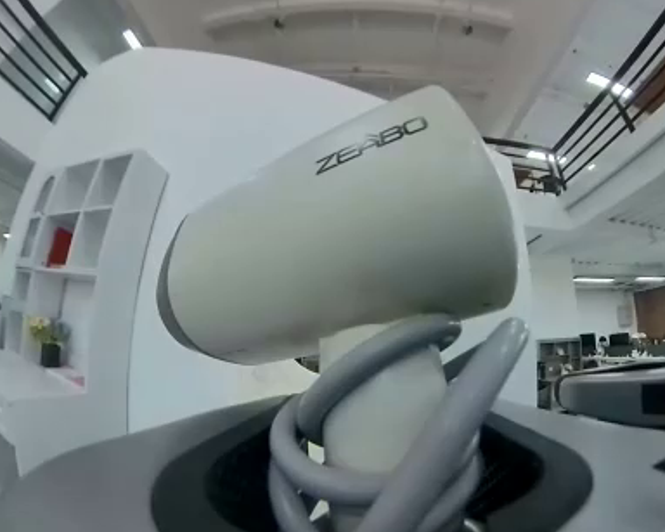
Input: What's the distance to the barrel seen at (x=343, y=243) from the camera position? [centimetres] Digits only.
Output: 8.7
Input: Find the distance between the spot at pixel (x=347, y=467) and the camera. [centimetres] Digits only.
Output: 7.4
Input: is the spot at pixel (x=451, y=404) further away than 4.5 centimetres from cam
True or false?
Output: true
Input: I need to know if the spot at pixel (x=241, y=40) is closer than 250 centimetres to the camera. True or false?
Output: false
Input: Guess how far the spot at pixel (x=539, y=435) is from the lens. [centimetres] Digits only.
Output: 5.4
